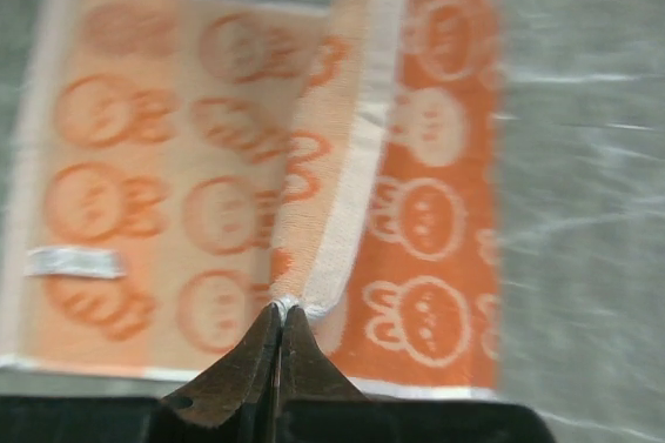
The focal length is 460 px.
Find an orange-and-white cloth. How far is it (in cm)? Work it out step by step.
Position in the image: (210, 143)
Endpoints: (15, 168), (488, 191)
Apparent size = sqrt((488 - 15)^2 + (191 - 168)^2) = 474 px
Physical size: about 29.7 cm
Distance from the camera = focal length * physical size / apparent size = 460 * 29.7 / 474 = 28.8 cm
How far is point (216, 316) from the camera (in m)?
0.270
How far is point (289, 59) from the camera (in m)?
0.307
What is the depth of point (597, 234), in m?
0.315
